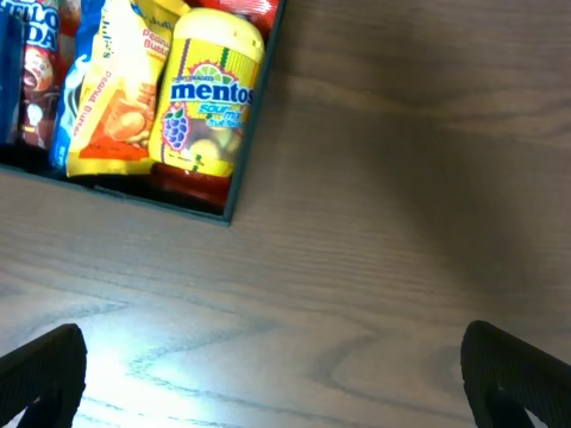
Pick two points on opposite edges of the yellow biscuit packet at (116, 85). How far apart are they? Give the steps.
Real span ≈ 3.9 cm
Endpoints: (85, 78), (154, 94)
Apparent span = sqrt((154 - 85)^2 + (94 - 78)^2) = 71 px
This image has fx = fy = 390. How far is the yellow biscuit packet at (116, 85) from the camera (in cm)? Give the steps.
Depth = focal length * real span / apparent span = 390 * 3.9 / 71 = 21.4 cm
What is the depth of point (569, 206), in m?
0.332
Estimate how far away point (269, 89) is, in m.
0.316
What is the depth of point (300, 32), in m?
0.322
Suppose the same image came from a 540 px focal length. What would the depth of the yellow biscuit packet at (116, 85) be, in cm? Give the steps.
Depth = focal length * real span / apparent span = 540 * 3.9 / 71 = 29.7 cm
